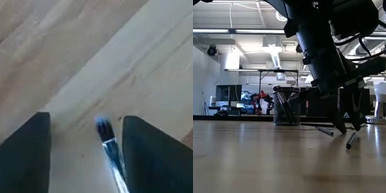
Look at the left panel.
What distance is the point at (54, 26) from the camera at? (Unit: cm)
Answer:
~9.6 cm
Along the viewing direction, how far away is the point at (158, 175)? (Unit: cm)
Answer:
~8.1 cm
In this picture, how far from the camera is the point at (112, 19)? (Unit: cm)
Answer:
~10.2 cm
